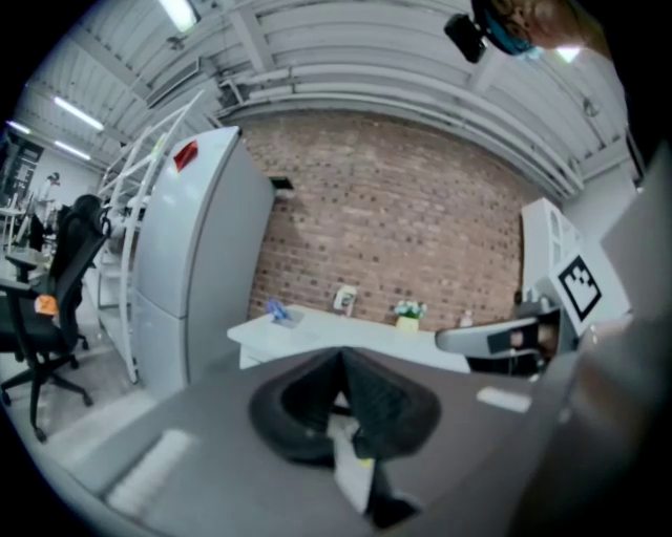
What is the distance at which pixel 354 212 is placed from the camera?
1029 millimetres

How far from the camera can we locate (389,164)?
1.038m

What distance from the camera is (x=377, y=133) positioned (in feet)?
3.504

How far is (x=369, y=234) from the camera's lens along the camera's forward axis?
101.1 centimetres

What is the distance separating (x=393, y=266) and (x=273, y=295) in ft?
2.688

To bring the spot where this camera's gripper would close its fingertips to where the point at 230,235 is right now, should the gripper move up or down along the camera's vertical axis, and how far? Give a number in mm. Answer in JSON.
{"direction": "up", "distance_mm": 218}

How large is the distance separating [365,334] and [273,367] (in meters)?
0.705

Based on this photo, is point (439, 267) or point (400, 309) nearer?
point (400, 309)

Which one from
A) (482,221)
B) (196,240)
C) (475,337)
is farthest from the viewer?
(482,221)

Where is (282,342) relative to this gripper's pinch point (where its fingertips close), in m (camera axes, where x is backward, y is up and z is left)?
(-0.317, -0.164, 0.168)

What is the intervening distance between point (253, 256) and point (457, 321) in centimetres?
144.4

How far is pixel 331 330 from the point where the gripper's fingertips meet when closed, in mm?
602

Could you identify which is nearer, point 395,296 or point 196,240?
point 196,240

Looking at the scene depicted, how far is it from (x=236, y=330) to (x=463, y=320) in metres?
1.244

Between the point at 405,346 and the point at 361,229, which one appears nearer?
the point at 405,346

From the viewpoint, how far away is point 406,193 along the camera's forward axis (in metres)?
1.013

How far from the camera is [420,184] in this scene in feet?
3.316

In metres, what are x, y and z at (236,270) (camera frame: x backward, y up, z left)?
(-0.789, -0.007, 0.557)

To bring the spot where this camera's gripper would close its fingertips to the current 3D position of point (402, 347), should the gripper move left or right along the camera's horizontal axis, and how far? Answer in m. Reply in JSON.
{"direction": "right", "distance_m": 0.259}

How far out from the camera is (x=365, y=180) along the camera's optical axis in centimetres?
104.0

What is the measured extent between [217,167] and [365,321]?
3.556 feet

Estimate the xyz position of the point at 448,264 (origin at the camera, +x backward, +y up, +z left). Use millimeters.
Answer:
(-957, 27, -767)

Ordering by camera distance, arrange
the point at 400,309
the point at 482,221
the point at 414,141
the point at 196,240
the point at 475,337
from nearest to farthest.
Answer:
the point at 475,337, the point at 196,240, the point at 400,309, the point at 482,221, the point at 414,141

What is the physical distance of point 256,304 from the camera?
1029 mm

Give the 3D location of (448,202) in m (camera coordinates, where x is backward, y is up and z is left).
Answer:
(-0.986, 0.492, -0.830)

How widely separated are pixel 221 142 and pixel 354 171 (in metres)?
0.867

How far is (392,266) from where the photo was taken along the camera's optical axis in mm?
986
